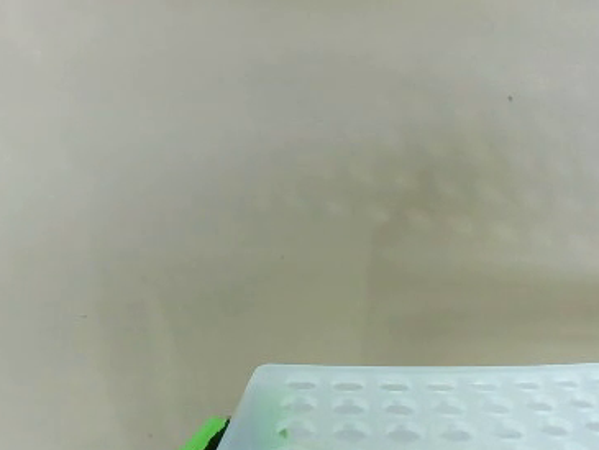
1. From this vantage point, how far off is pixel <481, 280>? [centimeters]
roughly 17.3 centimeters
2. depth from camera for pixel <422, 416>
[centimeters]
roughly 11.8 centimeters
3. Give me the depth of pixel <115, 13>. [centimeters]
roughly 17.1 centimeters
4. How far does pixel <155, 171> lie from the point of view of this shot? [centimeters]
roughly 18.2 centimeters
5. dist pixel <422, 416> to pixel <155, 171>? [centimeters]
roughly 11.1 centimeters
6. Please verify whether the lens is less than 10 centimeters from pixel <186, 258>.
no
7. Could you work out the distance between pixel <115, 13> and pixel <174, 247>? [centimeters]
roughly 7.7 centimeters
8. What's the range from the camera to pixel <35, 32>? [centimeters]
roughly 17.7 centimeters
